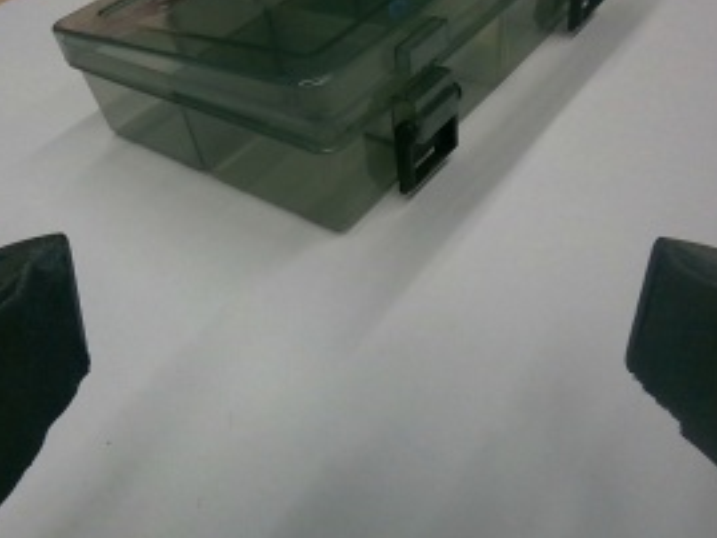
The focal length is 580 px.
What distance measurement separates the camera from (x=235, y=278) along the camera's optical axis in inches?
6.77

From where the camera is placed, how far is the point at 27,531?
0.402 feet

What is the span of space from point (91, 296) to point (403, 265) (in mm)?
95

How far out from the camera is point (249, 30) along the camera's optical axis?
0.189m

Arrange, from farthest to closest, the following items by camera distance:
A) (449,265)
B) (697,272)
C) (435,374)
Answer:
1. (449,265)
2. (435,374)
3. (697,272)

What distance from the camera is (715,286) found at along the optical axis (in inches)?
3.05

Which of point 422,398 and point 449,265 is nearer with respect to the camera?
point 422,398

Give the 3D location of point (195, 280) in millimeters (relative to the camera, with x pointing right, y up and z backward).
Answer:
(-49, -4, -173)

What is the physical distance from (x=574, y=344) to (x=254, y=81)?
0.104 metres

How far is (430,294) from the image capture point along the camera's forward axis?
0.160m

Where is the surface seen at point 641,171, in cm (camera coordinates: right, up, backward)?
(8.7, 3.0, -18.6)

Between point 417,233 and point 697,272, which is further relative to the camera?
point 417,233

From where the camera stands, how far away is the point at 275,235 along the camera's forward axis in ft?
0.602

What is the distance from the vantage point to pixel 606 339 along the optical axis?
0.471ft

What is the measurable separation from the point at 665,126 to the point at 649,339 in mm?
136

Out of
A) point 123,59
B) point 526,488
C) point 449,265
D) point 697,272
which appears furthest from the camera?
point 123,59

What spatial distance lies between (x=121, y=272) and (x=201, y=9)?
3.87 inches

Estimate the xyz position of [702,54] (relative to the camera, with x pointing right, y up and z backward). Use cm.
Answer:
(12.9, 8.0, -22.8)

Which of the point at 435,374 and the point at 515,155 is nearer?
the point at 435,374

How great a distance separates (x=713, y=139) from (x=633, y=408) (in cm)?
10.8

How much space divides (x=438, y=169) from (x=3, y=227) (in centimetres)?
15.8

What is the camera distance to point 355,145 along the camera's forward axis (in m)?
0.162

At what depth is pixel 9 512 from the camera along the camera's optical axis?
0.126 meters
